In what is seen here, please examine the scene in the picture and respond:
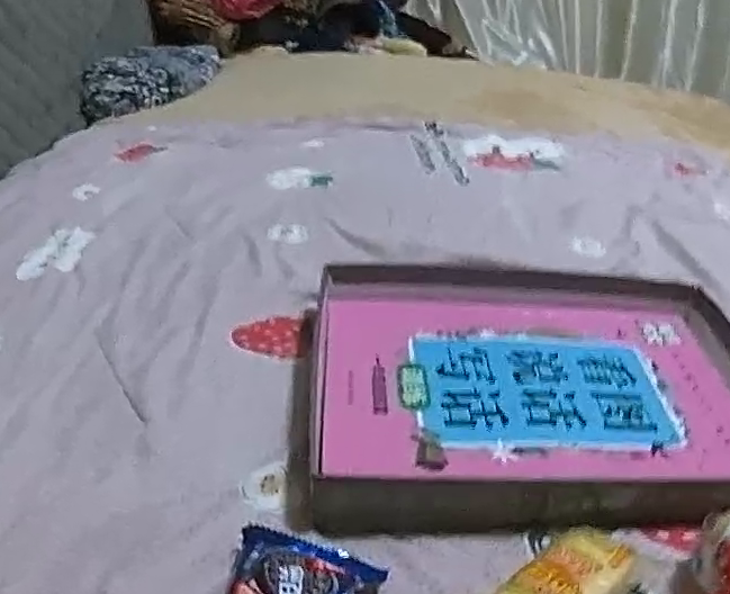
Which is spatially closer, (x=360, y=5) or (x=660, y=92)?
(x=660, y=92)

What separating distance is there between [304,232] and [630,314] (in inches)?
11.40

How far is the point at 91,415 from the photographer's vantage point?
0.398 m

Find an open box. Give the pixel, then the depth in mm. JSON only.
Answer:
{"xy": [551, 505], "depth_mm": 335}

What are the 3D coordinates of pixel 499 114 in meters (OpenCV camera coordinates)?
(0.224, -0.316, 1.136)

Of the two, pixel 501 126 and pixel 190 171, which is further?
pixel 501 126

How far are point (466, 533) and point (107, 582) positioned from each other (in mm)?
181

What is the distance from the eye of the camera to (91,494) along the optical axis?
33.7 cm

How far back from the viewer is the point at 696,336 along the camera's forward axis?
508mm

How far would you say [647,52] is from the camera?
2569 mm

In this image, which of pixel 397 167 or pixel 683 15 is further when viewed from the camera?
pixel 683 15

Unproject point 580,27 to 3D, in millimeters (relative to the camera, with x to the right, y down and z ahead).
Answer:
(829, -1094, 2503)

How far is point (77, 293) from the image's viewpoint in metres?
0.533

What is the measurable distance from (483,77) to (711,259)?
0.954 m

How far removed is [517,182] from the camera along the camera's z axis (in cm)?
76.9

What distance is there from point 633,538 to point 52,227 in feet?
1.916

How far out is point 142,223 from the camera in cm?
64.7

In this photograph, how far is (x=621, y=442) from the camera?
39.9 centimetres
